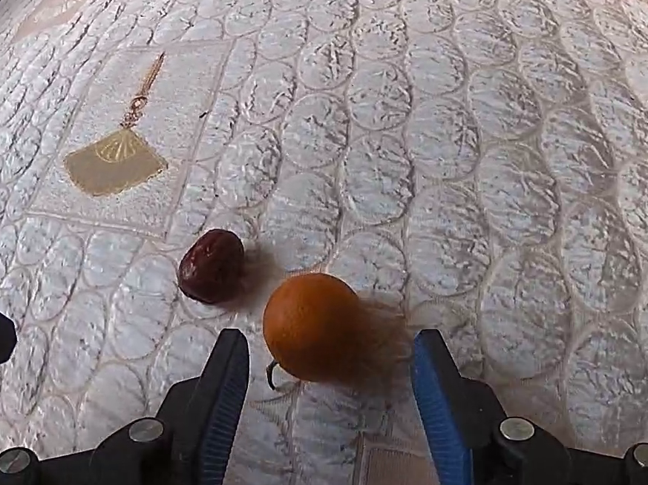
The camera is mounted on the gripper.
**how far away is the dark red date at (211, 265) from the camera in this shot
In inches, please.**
6.2 inches.

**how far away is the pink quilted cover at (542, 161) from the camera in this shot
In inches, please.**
6.5 inches.

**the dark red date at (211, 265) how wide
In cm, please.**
2.3 centimetres.

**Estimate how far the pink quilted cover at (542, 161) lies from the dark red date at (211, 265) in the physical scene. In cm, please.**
13.2 centimetres.

